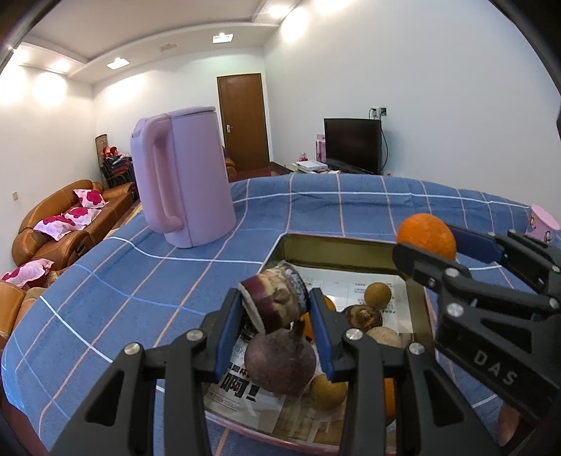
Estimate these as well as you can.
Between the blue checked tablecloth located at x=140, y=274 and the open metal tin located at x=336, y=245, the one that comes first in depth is the open metal tin.
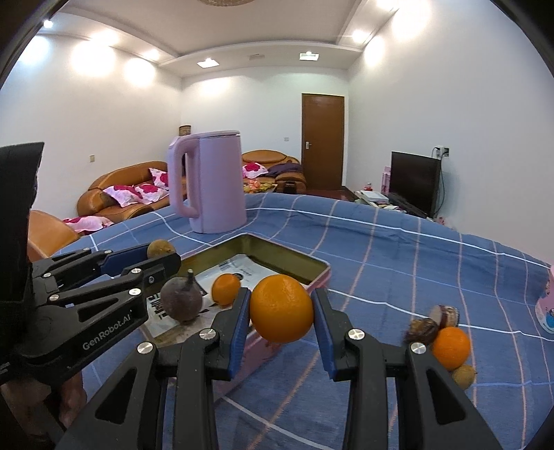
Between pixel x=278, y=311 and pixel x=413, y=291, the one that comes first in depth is pixel x=278, y=311.
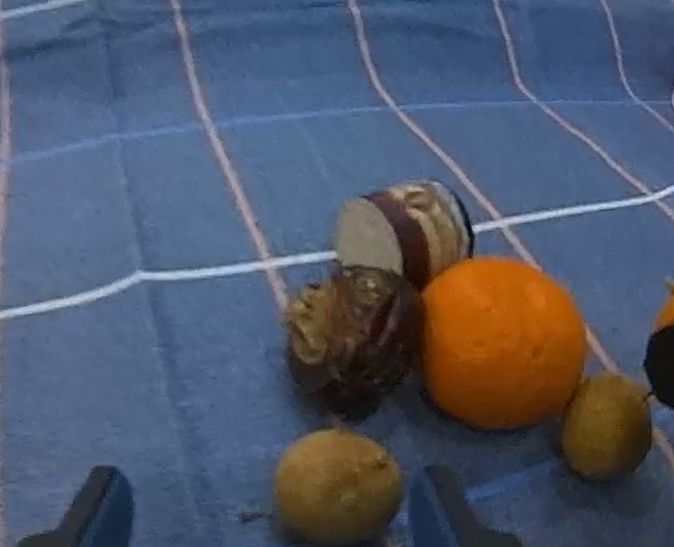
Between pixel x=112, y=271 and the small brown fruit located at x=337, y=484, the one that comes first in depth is the small brown fruit located at x=337, y=484.
